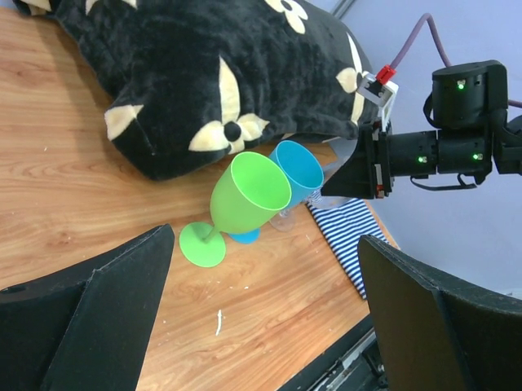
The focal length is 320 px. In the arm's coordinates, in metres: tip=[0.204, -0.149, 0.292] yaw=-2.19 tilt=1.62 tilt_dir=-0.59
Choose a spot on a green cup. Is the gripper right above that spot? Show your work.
Green cup: at (253, 191)
Going straight down, the gripper lands at: (117, 372)
Gap right in the picture ≈ 0.074 m
Gap up in the picture ≈ 0.200 m
Picture right, in the arm's axes = (cos(yaw), sin(yaw)) = (cos(-2.19), sin(-2.19)) = (-0.580, -0.814)
Picture up, in the arm's axes = (-sin(yaw), cos(yaw)) = (0.814, -0.580)
Move = gap right × picture right + gap up × picture up = 0.074 × (-0.580, -0.814) + 0.200 × (0.814, -0.580) = (0.120, -0.176) m
Target = tip + move = (0.204, -0.149) + (0.120, -0.176) = (0.324, -0.325) m
Distance to move = √(0.120² + (-0.176)²) = 0.213 m
Lined up (within 0.02 m)? 0.213 ≥ 0.02, so no
